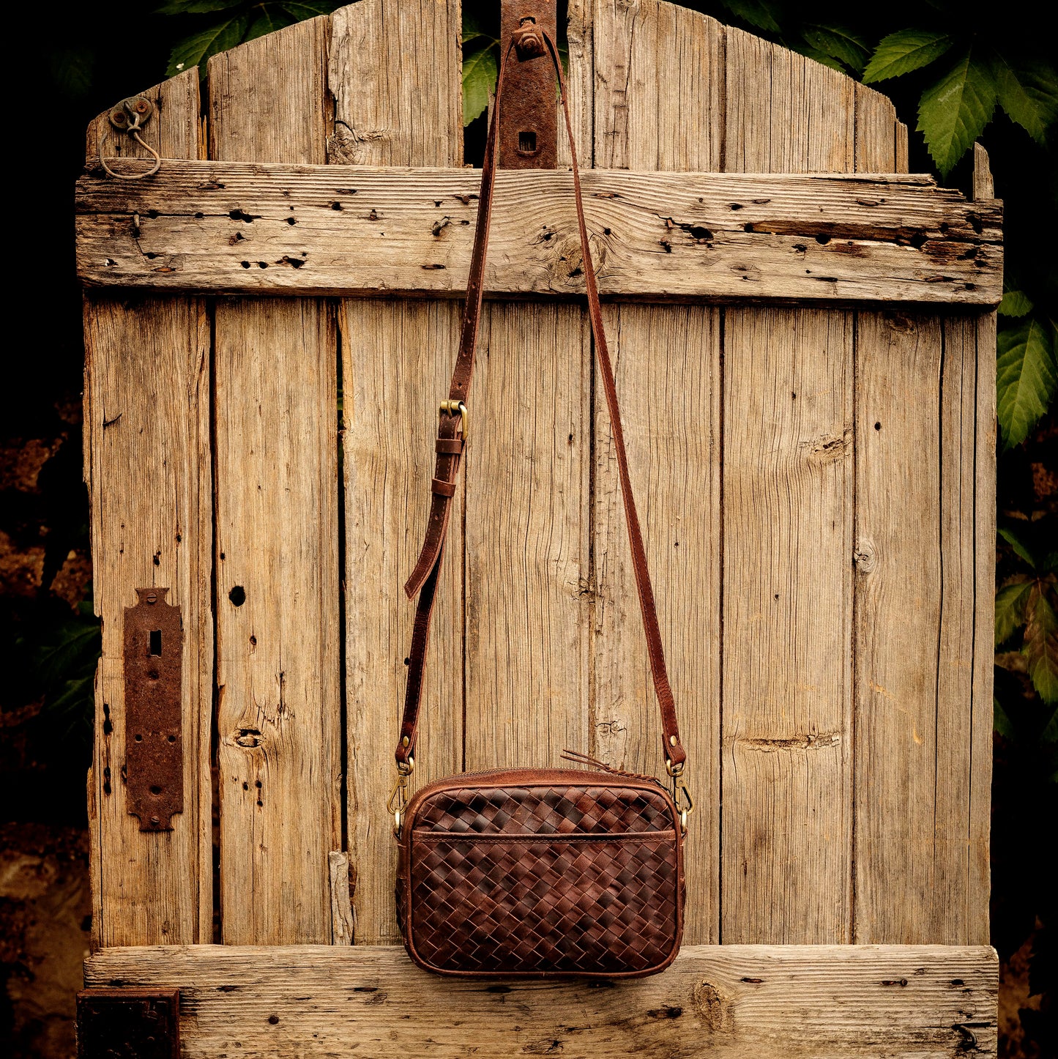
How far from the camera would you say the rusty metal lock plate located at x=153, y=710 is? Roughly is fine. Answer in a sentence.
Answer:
The rusty metal lock plate located at x=153, y=710 lies at roughly 39 in from the camera.
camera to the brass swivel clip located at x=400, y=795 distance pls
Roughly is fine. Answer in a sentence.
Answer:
The depth at the brass swivel clip located at x=400, y=795 is 39 in.
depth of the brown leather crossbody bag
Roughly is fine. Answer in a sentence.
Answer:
The z-distance from the camera to the brown leather crossbody bag is 36 in.
